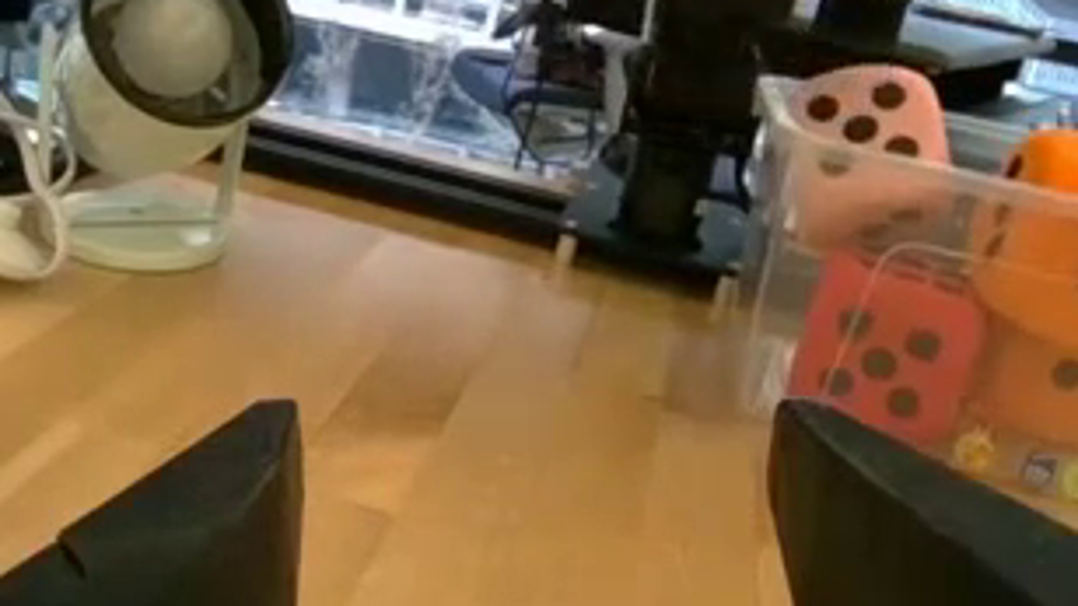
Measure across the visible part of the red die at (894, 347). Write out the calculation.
Real span: about 7.7 cm
Endpoints: (808, 318), (974, 374)
Span in pixels = sqrt((974 - 808)^2 + (374 - 318)^2) = 175 px
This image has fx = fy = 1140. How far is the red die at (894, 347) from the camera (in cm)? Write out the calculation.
Depth = focal length * real span / span in pixels = 1140 * 7.7 / 175 = 50.2 cm
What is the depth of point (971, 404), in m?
0.503
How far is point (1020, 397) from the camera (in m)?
0.498
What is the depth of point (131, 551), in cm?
7.4
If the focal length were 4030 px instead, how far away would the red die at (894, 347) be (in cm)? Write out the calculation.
Depth = focal length * real span / span in pixels = 4030 * 7.7 / 175 = 177.3 cm
